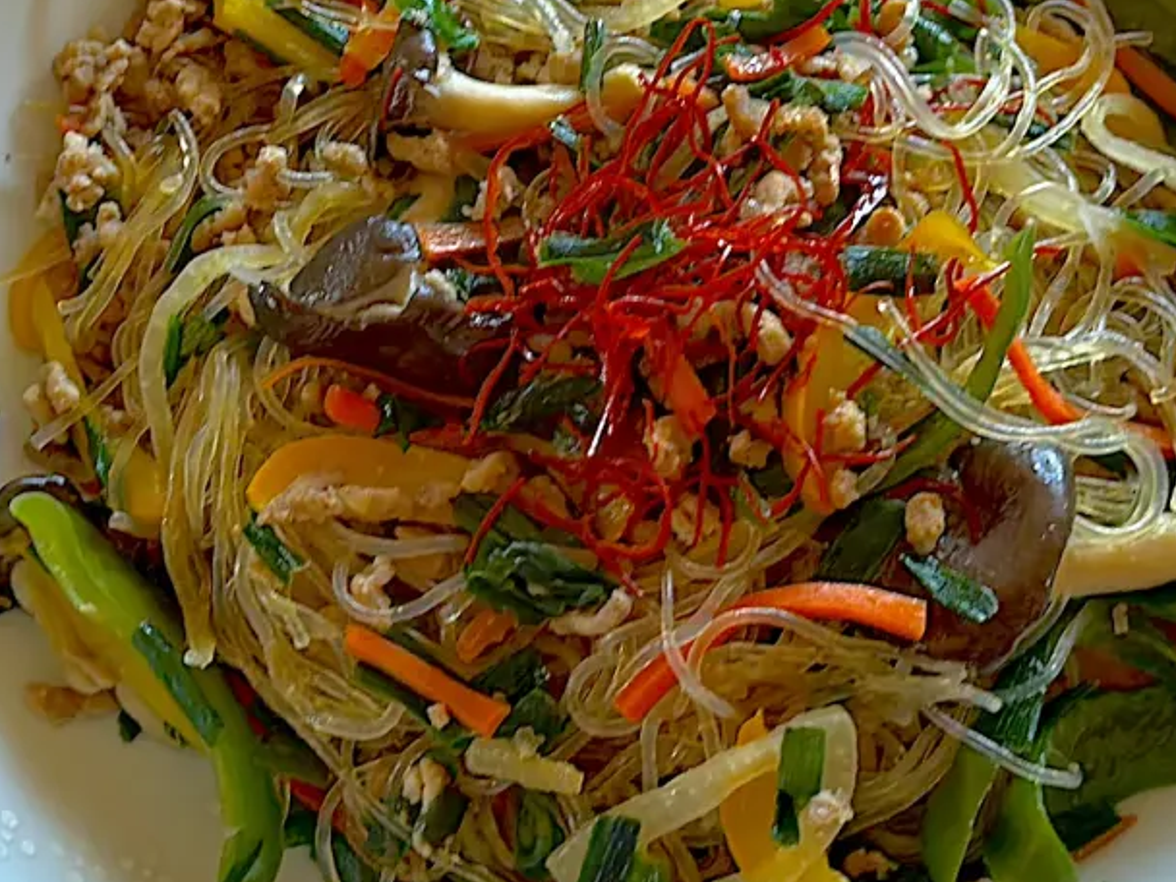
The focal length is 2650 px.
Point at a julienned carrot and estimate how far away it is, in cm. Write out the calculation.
Location: (786, 602)
Edge pixels: (619, 691), (917, 598)
Size in the image = √((917 - 619)² + (691 - 598)²) = 312 px
True size ≈ 3.8 cm
Depth = focal length × true size / size in the image = 2650 × 3.8 / 312 = 32.3 cm
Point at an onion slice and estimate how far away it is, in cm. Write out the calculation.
Location: (716, 786)
Edge pixels: (546, 863), (852, 732)
Size in the image = √((852 - 546)² + (863 - 732)²) = 333 px
True size ≈ 4.1 cm
Depth = focal length × true size / size in the image = 2650 × 4.1 / 333 = 32.6 cm
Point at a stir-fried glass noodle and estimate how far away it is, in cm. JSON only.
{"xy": [666, 411], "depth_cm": 32.9}
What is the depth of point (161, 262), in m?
0.353
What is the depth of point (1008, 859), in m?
0.335
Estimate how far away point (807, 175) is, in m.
0.336
